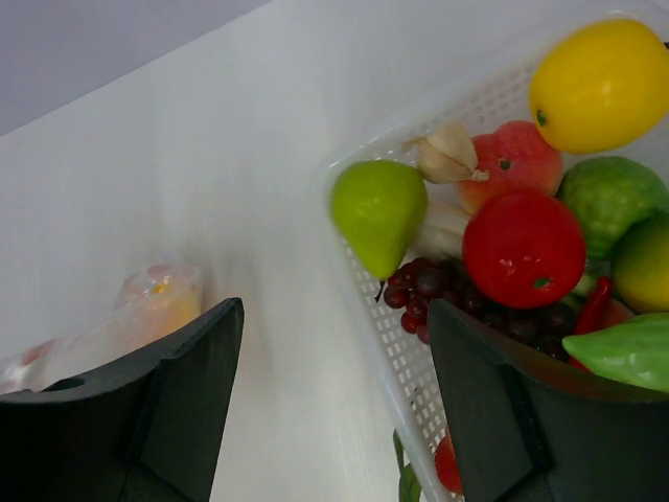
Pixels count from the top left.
Q: is the red tomato @ (523,246) on the gripper's right side
A: Yes
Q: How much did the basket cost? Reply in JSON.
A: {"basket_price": null, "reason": "can't tell from the photo"}
Q: Based on this wrist cam shot, is the yellow lemon @ (598,85) left of where the TCP is now?
A: No
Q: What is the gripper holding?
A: Nothing
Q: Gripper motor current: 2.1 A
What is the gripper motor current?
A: The gripper motor current is 2.1 A.
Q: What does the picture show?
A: A white plastic basket of assorted fruit and vegetables sits on a white surface, seen between two black gripper fingers, with a clear plastic bag off to the left.
